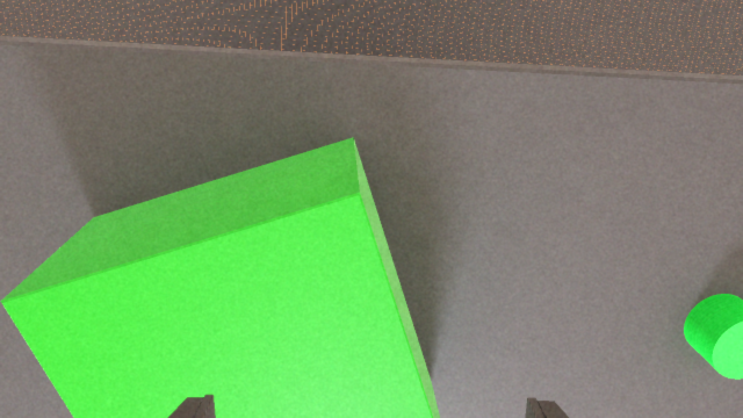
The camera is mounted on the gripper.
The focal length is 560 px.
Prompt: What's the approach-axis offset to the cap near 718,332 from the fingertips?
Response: Roughly 18 cm

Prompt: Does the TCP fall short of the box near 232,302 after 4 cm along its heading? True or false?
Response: True

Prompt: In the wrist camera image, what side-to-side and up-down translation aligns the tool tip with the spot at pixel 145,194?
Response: Left 13 cm, up 0 cm

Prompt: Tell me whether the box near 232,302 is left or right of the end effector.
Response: Left

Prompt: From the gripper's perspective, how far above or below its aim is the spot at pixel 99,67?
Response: Up 7 cm

